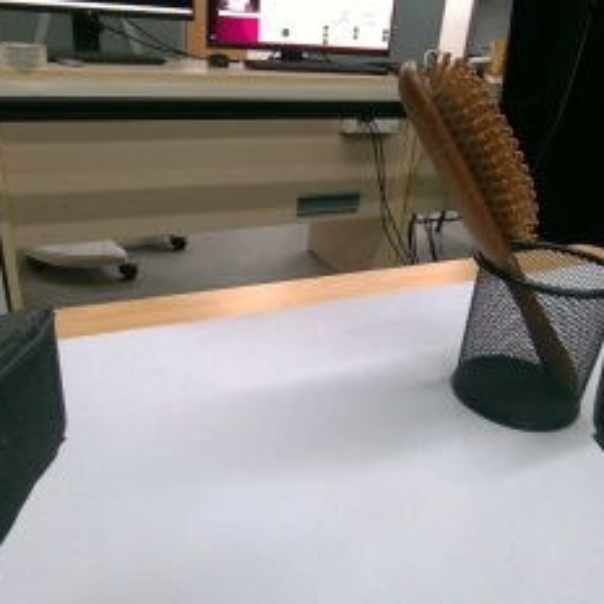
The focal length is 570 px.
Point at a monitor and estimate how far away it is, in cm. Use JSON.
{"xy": [300, 19], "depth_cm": 175.3}
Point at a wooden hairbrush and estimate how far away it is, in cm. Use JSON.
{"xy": [459, 121], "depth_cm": 30.1}
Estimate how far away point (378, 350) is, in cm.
43.9
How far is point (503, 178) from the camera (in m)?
0.31
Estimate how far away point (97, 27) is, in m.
1.69
